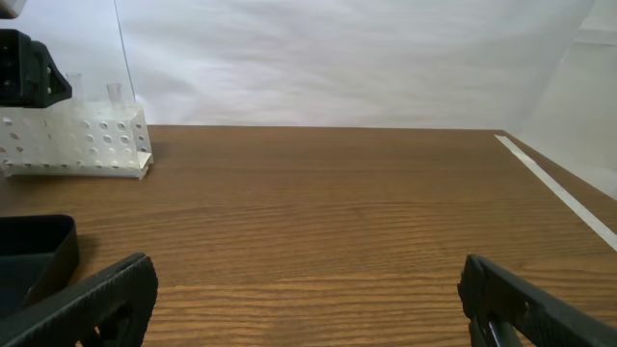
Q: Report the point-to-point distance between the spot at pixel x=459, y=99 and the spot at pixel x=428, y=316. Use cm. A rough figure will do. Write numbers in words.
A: fifty-one centimetres
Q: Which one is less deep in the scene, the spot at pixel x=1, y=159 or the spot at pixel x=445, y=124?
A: the spot at pixel x=1, y=159
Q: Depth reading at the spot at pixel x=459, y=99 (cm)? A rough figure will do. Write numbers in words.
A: sixty-six centimetres
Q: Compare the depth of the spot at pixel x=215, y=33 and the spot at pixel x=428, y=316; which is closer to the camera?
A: the spot at pixel x=428, y=316
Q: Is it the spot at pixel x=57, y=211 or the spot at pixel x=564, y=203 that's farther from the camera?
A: the spot at pixel x=564, y=203
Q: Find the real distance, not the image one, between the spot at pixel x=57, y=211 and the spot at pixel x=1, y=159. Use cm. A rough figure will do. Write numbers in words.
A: twelve centimetres
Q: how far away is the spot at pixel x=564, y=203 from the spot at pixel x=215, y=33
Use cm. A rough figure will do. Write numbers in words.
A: sixty-one centimetres
